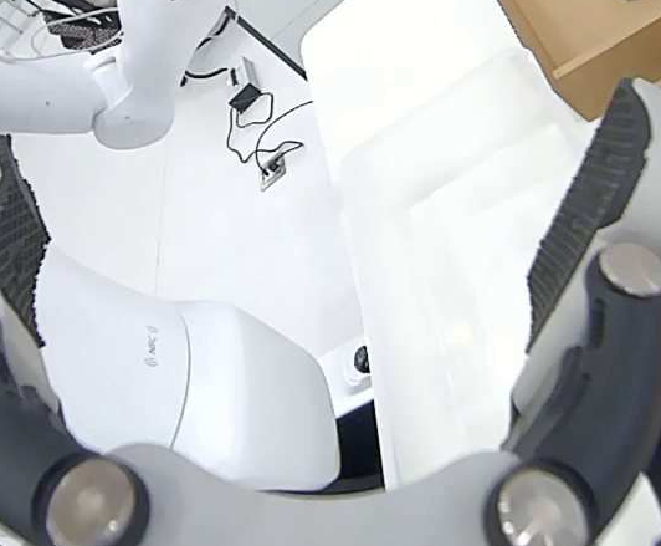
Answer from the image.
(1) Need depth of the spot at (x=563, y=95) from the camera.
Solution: Around 47.4 cm.
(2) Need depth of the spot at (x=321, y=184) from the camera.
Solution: Around 205.8 cm.
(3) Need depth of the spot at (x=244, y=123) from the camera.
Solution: Around 265.8 cm.
